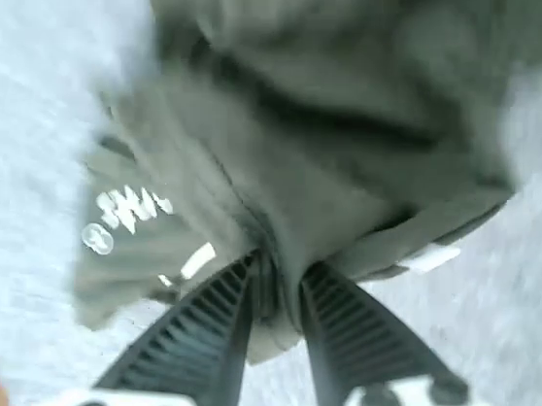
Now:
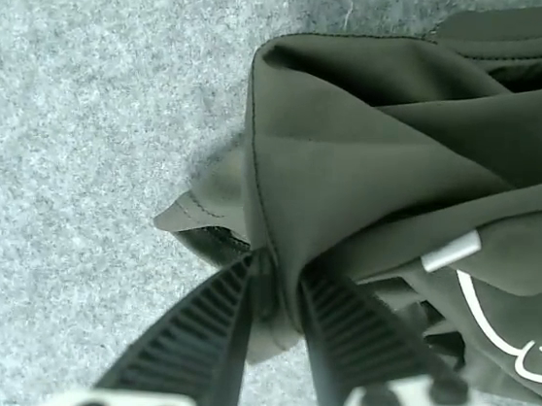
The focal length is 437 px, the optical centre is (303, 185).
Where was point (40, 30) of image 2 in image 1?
out of view
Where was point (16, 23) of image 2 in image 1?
out of view
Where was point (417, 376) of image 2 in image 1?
on the gripper
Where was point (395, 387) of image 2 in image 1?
on the gripper
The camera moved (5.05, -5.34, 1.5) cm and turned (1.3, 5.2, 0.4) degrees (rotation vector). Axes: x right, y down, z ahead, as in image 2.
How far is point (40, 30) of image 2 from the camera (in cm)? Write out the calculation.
Same point in image 1: out of view, so can't triangulate
Depth by eye ~ 19.7 cm
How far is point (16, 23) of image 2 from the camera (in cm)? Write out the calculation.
Same point in image 1: out of view, so can't triangulate
Depth by eye ~ 19.7 cm
